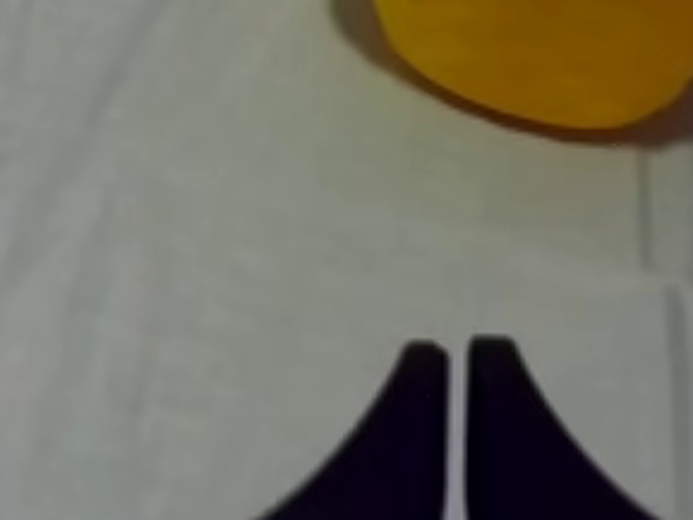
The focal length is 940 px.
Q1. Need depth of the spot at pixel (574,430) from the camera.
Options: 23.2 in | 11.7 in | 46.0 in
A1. 11.7 in

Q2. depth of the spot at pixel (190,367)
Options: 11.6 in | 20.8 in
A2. 11.6 in

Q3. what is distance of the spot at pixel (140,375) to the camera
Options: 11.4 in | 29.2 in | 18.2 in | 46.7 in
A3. 11.4 in

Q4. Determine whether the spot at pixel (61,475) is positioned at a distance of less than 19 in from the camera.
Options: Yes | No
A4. Yes

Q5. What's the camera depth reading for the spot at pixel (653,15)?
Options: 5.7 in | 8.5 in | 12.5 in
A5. 12.5 in

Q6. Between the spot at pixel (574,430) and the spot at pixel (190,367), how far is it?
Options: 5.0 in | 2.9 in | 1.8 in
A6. 5.0 in

